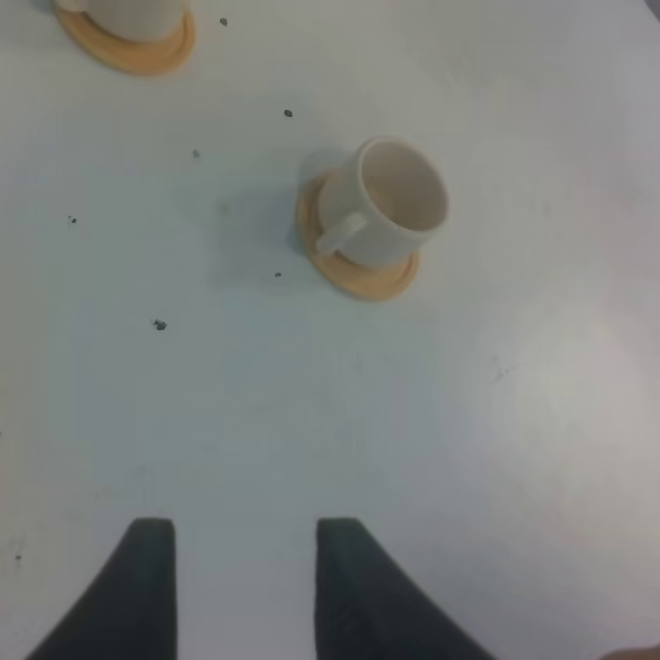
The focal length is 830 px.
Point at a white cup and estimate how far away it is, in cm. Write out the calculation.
Pixel: (359, 213)
Edge pixels: (332, 253), (428, 161)
Size in pixels = √((428 - 332)² + (253 - 161)²) = 133 px
Real size ≈ 6.3 cm
Distance from the camera = focal length · real size / size in pixels = 830 · 6.3 / 133 = 39.3 cm
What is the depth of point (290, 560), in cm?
34.6
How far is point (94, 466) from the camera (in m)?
0.32
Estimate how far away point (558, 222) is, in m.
0.49
